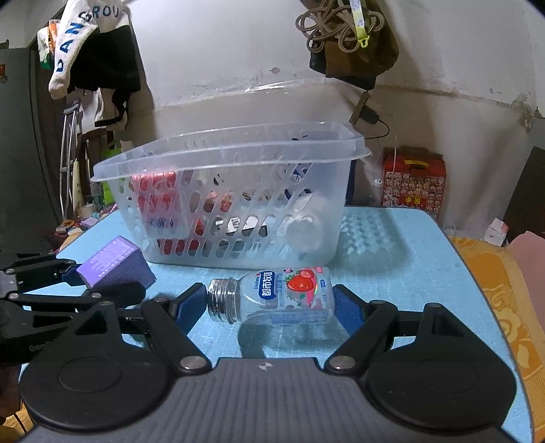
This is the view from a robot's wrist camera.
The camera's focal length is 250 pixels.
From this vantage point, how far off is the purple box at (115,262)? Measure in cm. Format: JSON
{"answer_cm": 16.4}
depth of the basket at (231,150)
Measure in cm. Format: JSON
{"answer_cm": 18.2}
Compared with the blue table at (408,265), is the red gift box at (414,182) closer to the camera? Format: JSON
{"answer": false}
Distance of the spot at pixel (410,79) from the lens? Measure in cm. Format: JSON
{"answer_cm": 72.3}
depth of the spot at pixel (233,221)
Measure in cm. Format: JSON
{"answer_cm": 23.0}
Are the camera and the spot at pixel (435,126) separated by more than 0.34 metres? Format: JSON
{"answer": true}
